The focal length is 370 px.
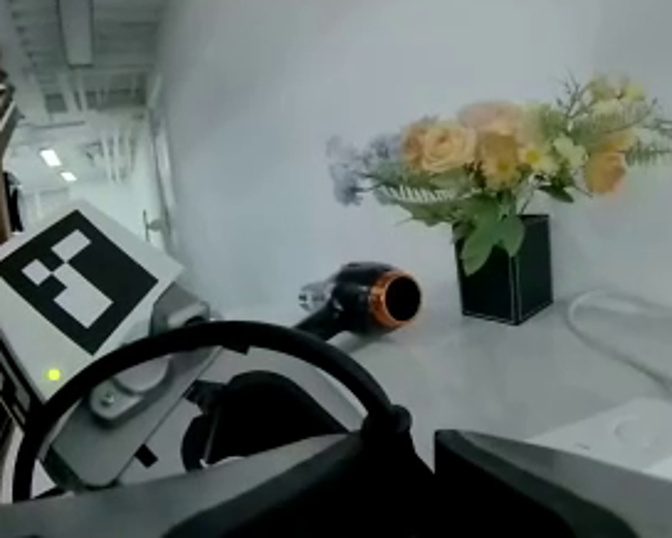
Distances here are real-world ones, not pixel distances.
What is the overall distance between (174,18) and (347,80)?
2112 mm

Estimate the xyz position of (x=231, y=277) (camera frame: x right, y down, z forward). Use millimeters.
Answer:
(-527, 45, 1877)

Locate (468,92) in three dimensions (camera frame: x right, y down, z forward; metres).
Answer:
(0.189, -0.261, 0.488)

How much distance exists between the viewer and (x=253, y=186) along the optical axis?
1.333m

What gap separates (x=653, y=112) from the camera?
0.225 meters

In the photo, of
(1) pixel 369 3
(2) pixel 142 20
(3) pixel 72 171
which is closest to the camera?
(1) pixel 369 3

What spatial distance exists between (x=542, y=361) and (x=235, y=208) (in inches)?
56.13

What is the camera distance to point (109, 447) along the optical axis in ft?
0.456

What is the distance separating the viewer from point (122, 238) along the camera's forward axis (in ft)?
0.578

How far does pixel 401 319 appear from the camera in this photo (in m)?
0.398

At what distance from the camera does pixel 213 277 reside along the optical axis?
221.9cm

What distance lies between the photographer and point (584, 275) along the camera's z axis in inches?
15.93

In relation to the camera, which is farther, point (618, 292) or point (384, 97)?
point (384, 97)

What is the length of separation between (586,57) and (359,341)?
0.442m

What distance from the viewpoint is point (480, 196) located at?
312mm

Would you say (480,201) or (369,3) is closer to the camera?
(480,201)

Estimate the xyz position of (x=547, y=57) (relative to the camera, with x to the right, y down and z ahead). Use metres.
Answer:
(0.254, -0.263, 0.371)

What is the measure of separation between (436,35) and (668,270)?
1.560 ft

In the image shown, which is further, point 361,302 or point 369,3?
point 369,3

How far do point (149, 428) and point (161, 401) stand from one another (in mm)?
14

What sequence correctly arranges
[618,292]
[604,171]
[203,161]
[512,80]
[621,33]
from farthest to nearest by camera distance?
[203,161]
[512,80]
[618,292]
[621,33]
[604,171]

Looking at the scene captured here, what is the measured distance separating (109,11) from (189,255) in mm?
1944

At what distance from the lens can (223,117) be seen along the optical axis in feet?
4.902
